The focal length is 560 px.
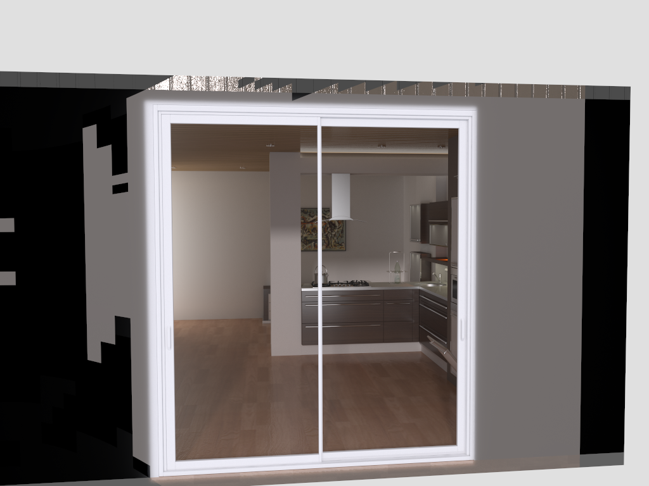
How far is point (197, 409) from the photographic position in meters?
5.37

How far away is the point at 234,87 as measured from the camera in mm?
3902

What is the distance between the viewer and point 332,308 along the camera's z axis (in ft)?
24.5

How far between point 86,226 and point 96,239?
11 cm

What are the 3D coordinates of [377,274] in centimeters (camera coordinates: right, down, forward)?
(100, 59, 1058)

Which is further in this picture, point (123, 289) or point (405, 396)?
point (405, 396)

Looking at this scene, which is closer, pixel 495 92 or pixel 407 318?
pixel 495 92

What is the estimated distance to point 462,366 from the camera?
4.23 m

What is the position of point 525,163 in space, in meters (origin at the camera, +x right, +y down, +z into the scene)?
(1.48, -0.59, 4.16)

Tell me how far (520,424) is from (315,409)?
1936 millimetres

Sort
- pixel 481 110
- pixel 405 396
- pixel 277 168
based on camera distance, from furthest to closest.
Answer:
pixel 277 168 > pixel 405 396 > pixel 481 110

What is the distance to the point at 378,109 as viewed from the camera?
4025 millimetres

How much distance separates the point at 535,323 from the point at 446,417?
1412 millimetres

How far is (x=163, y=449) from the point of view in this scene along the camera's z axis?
3969 mm

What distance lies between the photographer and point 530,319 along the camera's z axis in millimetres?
4211

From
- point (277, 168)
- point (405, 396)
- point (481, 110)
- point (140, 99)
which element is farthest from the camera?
point (277, 168)

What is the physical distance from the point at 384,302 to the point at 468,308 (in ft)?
11.1

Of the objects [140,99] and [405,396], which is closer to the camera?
[140,99]

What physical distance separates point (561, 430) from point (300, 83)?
3.24 m

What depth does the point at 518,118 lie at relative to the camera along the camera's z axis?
13.6 feet

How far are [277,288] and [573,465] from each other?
418cm

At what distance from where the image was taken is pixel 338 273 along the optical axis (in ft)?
34.5

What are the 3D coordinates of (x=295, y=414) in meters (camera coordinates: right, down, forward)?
(-0.27, 1.59, 5.22)
